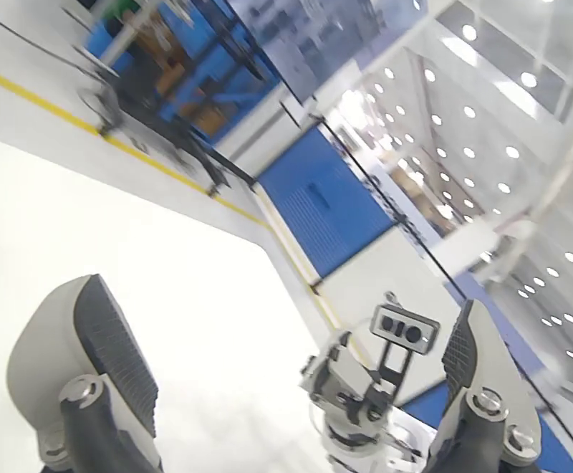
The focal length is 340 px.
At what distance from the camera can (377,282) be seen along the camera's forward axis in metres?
3.148

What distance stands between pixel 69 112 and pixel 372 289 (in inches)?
102.14

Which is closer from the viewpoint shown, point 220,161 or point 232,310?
point 232,310

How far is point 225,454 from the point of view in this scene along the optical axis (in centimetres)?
36.1

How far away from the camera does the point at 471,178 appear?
248.38 inches

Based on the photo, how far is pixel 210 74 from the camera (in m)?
2.821

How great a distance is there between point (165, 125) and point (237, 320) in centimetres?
235.9

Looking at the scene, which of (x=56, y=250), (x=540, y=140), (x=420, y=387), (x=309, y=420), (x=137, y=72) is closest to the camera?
(x=56, y=250)

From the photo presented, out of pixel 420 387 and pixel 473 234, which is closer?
pixel 420 387

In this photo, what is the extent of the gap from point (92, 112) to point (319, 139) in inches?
82.84

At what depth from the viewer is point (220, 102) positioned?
122.42 inches

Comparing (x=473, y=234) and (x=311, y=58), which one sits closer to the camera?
(x=311, y=58)

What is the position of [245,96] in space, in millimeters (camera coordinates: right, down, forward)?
(-352, -1193, 3141)

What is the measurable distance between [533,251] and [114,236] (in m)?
7.283

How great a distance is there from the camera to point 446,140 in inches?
254.11

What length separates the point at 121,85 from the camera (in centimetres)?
222.5

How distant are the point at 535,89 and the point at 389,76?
2204 millimetres

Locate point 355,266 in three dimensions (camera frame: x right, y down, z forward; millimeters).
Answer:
(663, 290, 3263)

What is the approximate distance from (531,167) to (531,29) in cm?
193.2

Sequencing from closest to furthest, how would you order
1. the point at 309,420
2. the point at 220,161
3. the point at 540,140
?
the point at 309,420 < the point at 220,161 < the point at 540,140

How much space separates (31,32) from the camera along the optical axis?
2218 millimetres

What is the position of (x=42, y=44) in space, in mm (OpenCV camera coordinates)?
(-1496, -1179, 2228)

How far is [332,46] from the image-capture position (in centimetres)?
259.5
